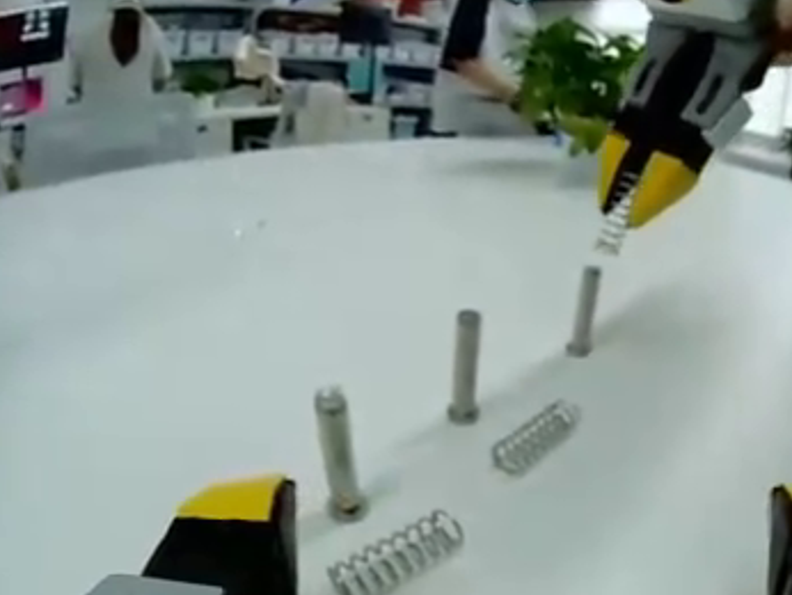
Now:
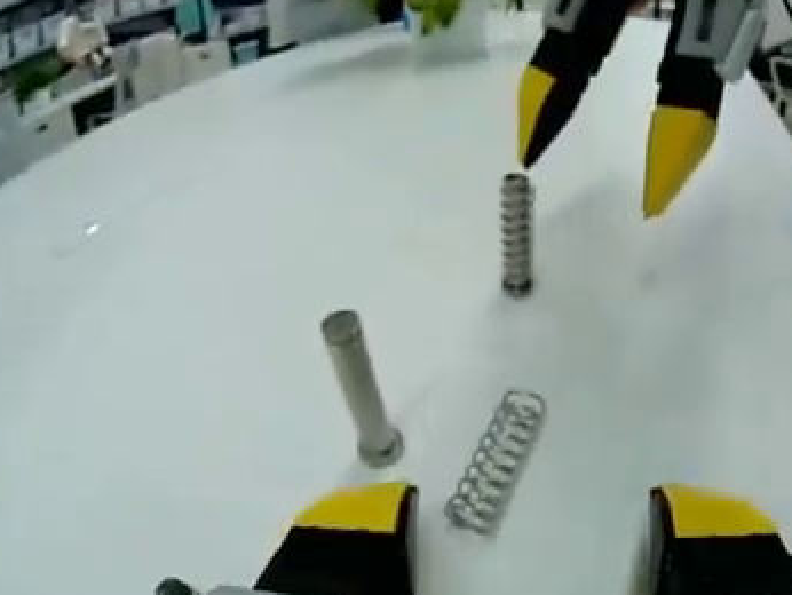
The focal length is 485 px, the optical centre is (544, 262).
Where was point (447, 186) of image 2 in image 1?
[555, 279]
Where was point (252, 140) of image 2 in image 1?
[407, 204]
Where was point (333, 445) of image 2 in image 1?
[422, 403]
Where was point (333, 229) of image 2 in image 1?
[460, 285]
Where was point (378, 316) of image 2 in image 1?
[479, 344]
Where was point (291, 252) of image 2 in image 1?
[425, 290]
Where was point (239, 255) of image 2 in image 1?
[384, 280]
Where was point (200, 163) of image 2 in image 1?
[359, 208]
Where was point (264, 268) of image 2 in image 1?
[402, 294]
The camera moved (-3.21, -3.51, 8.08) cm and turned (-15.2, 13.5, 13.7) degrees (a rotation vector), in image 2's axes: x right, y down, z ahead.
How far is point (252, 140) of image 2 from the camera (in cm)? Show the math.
Match in image 1: (407, 204)
Lens distortion: too large to triangulate
Depth ≈ 45.0 cm
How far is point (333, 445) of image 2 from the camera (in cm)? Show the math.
Match in image 1: (422, 403)
Lens distortion: too large to triangulate
Depth ≈ 15.3 cm
